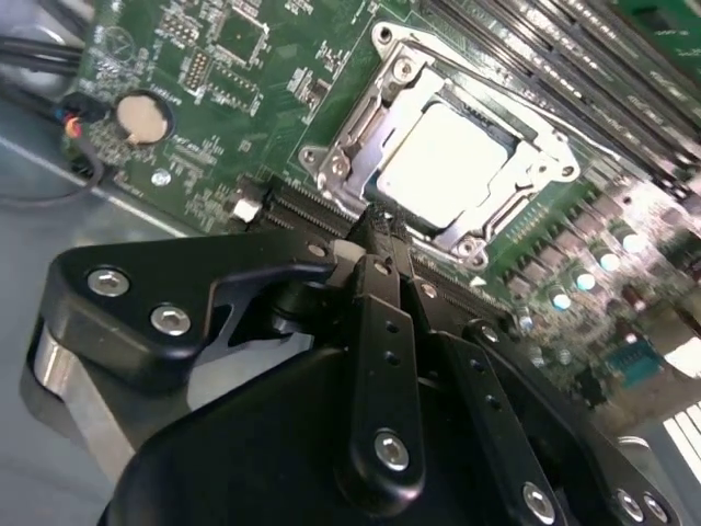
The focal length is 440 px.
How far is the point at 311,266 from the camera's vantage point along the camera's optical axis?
104mm

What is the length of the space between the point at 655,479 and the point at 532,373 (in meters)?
0.15

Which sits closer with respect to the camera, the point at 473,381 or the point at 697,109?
the point at 473,381

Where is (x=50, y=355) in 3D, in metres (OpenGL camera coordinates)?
(-0.049, -0.016, -0.071)

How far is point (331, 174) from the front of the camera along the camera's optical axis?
185mm

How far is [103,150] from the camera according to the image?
0.19m

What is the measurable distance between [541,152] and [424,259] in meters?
0.07

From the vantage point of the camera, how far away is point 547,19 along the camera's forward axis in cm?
15.0

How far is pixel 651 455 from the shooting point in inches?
8.14

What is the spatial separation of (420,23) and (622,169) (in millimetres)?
103

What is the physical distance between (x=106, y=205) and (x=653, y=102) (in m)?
0.23

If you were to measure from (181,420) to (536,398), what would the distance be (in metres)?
0.08

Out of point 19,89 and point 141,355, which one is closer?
point 141,355

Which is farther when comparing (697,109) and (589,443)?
(697,109)

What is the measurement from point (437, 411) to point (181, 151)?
15.8cm

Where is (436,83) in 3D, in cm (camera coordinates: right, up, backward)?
(3.3, 6.6, -16.1)

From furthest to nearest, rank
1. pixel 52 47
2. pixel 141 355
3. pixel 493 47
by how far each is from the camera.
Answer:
1. pixel 52 47
2. pixel 493 47
3. pixel 141 355

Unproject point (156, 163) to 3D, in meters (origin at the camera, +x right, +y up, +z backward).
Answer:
(-0.086, 0.043, -0.193)

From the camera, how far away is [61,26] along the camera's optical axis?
0.586 ft

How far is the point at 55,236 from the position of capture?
16.6cm

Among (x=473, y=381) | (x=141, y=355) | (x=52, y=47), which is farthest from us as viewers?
(x=52, y=47)

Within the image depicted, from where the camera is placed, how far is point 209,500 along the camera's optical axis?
52 millimetres

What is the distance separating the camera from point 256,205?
18.5cm
